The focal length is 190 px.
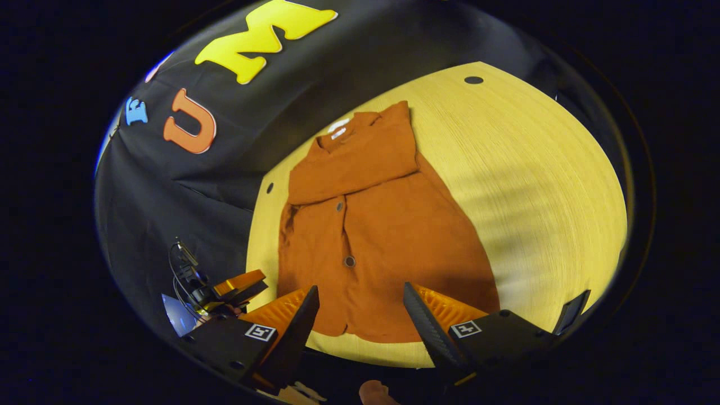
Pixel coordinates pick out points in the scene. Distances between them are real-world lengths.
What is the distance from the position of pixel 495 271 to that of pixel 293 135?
720 mm

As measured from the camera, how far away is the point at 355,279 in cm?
29.1

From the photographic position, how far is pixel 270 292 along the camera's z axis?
454mm

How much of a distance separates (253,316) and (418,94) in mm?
584

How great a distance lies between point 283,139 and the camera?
0.596 meters

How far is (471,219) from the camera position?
0.224m

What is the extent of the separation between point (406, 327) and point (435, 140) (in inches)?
14.80

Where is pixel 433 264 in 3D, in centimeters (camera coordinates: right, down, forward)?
(10.3, 9.3, 22.9)

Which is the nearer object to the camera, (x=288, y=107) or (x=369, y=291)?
(x=369, y=291)

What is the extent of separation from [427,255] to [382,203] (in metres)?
0.131

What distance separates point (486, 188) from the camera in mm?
222

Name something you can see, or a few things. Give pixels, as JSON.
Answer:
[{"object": "pale yellow wooden table", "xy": [534, 185]}]

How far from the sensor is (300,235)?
1.443 ft

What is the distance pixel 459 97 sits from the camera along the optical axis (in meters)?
0.307

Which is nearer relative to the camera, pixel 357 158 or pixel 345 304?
pixel 345 304

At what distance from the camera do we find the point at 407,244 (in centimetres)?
26.6

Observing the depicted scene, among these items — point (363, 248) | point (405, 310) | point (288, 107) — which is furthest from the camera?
point (288, 107)

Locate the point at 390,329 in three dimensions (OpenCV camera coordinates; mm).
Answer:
(45, 214, 215)
